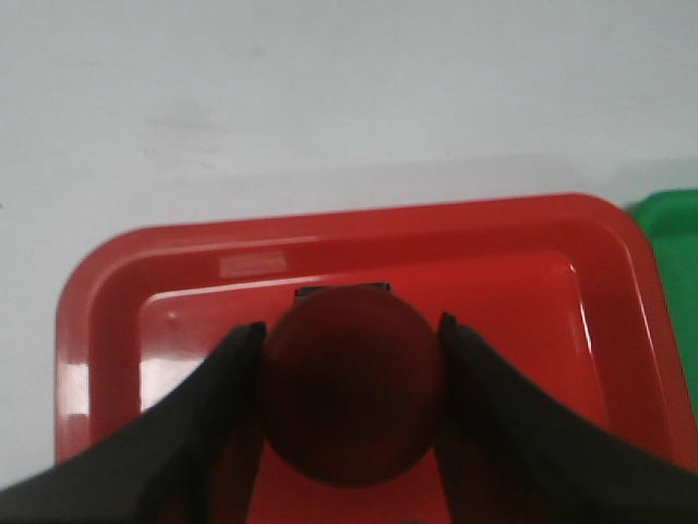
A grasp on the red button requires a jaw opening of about 3.6cm.
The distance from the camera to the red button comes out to 10.0cm.
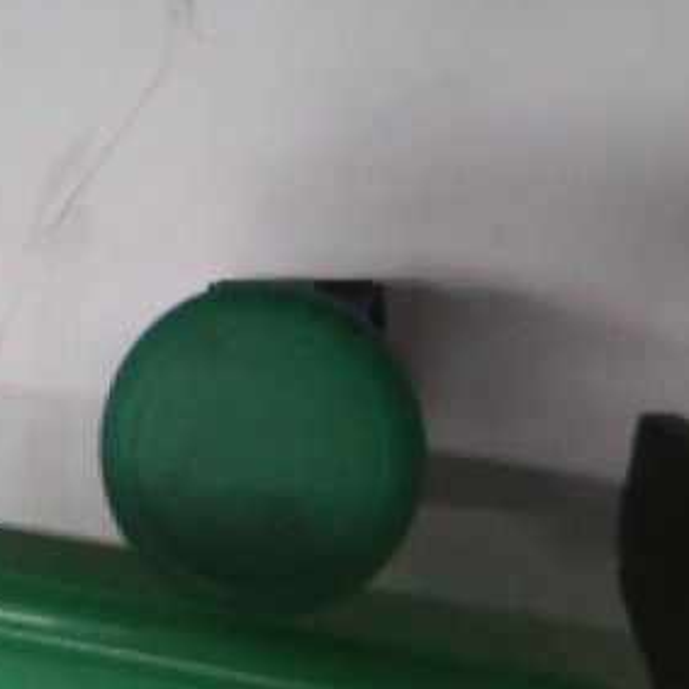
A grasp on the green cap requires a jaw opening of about 3.9cm.
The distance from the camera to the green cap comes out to 14.2cm.
